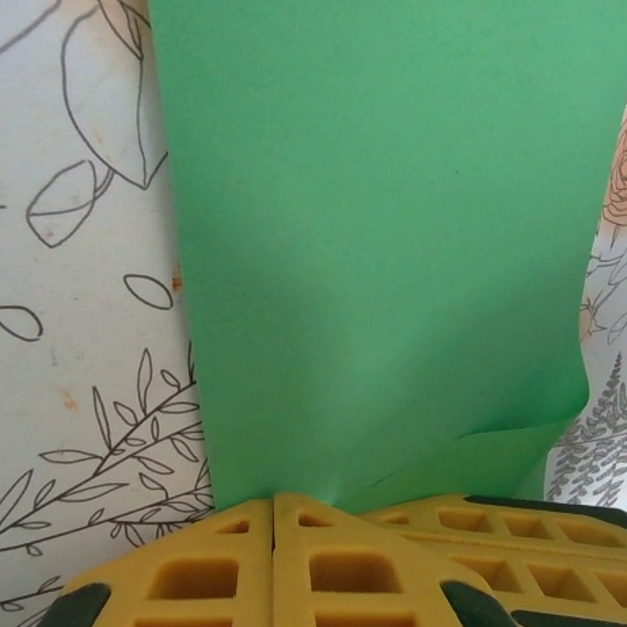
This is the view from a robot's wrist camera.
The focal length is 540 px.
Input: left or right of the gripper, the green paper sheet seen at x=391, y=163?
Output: Should be right.
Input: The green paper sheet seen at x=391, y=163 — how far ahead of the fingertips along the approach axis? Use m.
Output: 0.011 m.
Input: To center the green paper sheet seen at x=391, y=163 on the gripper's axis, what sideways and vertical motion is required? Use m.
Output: You'd move 0.017 m to the right and 0.060 m up.
